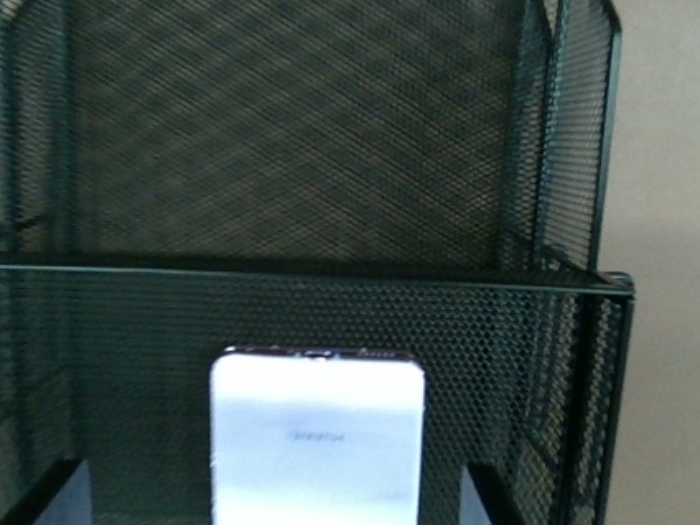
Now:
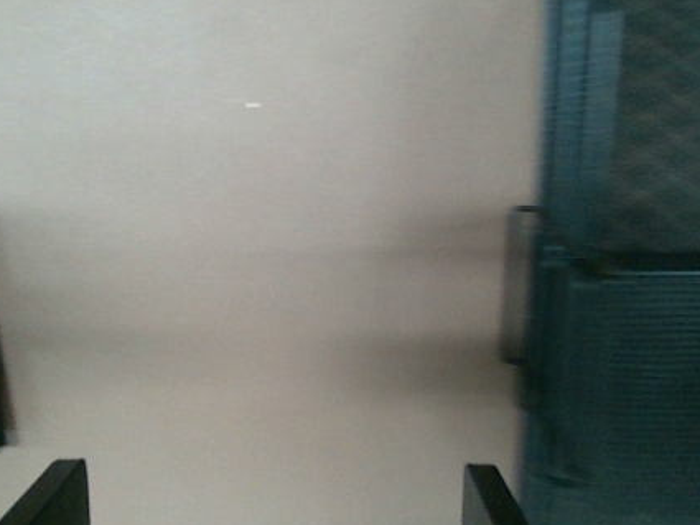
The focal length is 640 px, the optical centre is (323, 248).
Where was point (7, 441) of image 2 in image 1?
out of view
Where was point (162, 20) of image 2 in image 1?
out of view
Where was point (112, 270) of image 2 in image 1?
out of view
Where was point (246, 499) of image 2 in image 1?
out of view
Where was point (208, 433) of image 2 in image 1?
out of view
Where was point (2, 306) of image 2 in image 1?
out of view
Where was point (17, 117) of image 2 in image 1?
out of view
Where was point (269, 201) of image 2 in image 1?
out of view
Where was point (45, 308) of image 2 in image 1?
out of view
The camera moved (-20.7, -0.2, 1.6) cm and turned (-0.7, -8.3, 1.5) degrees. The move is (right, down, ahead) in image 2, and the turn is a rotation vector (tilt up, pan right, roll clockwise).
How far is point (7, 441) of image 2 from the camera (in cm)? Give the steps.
Same point in image 1: out of view, so can't triangulate
Estimated depth ≈ 42.5 cm
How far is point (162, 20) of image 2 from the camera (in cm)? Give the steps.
Same point in image 1: out of view, so can't triangulate
Estimated depth ≈ 35.7 cm
